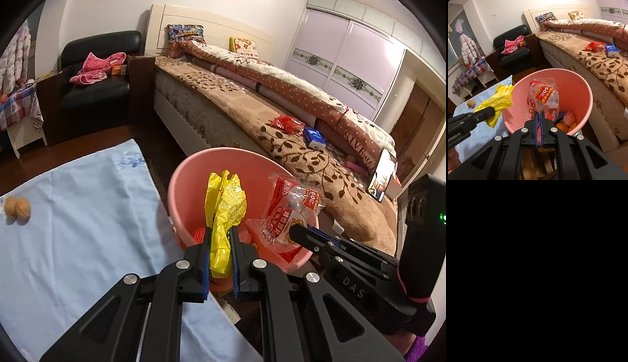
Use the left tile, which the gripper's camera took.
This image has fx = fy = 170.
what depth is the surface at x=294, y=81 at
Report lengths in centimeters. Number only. 54.6
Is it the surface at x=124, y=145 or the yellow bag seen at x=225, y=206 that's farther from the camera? surface at x=124, y=145
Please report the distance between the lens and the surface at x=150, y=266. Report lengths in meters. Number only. 0.169
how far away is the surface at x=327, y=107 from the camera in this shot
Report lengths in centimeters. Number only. 45.8
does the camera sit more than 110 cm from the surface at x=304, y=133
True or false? False.
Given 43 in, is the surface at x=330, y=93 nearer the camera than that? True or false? False.
